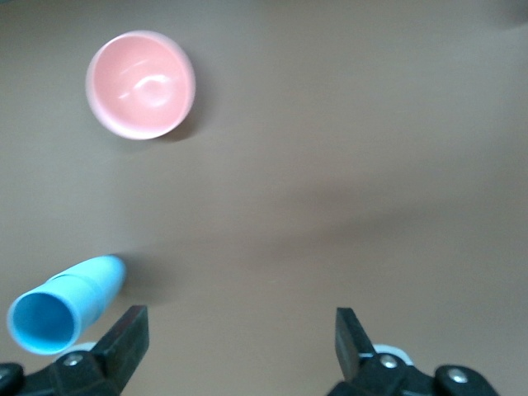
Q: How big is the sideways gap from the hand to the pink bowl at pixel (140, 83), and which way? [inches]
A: The arm's lateral step to align the jaws with the pink bowl at pixel (140, 83) is 6.6 in to the left.
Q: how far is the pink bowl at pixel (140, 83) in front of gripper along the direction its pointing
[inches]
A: The approach-axis offset between the TCP and the pink bowl at pixel (140, 83) is 12.6 in.
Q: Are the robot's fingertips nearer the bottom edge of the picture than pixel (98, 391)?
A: No.
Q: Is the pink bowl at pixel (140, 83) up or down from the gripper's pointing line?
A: To aim directly at the pink bowl at pixel (140, 83), the end effector must shift, in its own frame, up.
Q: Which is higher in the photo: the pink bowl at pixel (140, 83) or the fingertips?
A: The pink bowl at pixel (140, 83) is higher in the photo.
